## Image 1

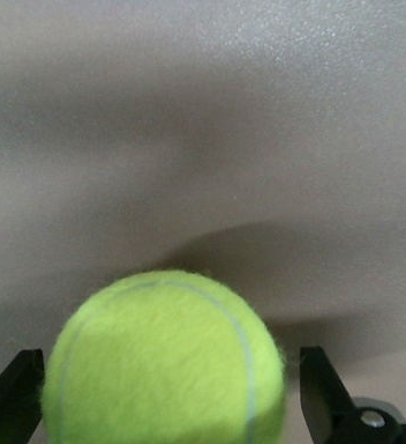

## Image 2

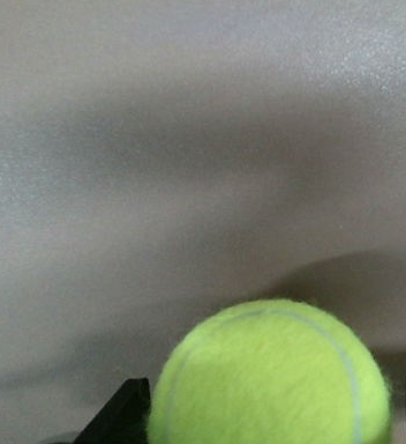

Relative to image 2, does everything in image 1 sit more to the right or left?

Left

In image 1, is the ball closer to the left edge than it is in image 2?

Yes

